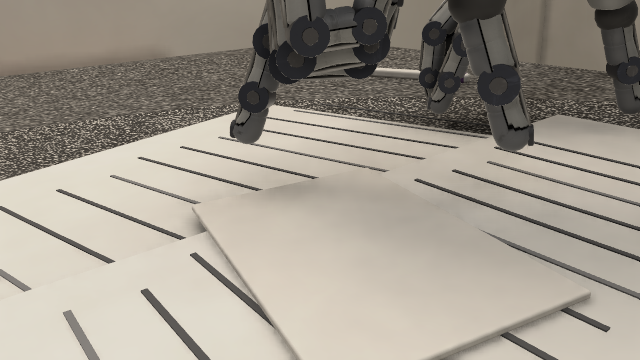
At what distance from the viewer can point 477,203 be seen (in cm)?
23.1

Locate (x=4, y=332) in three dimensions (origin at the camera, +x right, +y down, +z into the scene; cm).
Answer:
(-9.3, 4.5, 15.7)

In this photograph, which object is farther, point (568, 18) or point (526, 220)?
point (568, 18)

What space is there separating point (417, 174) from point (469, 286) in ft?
0.349

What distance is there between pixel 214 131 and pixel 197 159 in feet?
0.204

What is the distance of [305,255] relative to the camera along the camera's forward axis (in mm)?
187

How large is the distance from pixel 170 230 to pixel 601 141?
0.789 ft

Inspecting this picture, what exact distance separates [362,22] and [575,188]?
0.435 feet

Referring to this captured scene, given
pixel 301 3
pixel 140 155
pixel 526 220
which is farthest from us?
pixel 140 155

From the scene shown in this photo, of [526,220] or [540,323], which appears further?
[526,220]

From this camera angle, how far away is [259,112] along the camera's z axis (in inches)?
9.49

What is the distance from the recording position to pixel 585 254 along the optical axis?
0.614ft

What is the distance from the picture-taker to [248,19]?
1.612 m

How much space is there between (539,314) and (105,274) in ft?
0.465

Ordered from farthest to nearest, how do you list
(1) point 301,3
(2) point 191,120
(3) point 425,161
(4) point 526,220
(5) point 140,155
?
(2) point 191,120, (5) point 140,155, (3) point 425,161, (4) point 526,220, (1) point 301,3

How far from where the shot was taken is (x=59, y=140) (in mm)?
382

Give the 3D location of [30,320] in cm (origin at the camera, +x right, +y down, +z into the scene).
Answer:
(-8.8, 4.3, 16.2)

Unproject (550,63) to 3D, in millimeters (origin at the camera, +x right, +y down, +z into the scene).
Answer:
(1030, -521, 2386)

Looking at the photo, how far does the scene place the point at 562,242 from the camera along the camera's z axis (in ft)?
0.642

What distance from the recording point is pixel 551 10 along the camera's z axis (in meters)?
2.324

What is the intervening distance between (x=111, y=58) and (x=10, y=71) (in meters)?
0.242

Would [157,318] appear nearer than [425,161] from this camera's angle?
Yes

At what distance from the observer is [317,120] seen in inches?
15.43
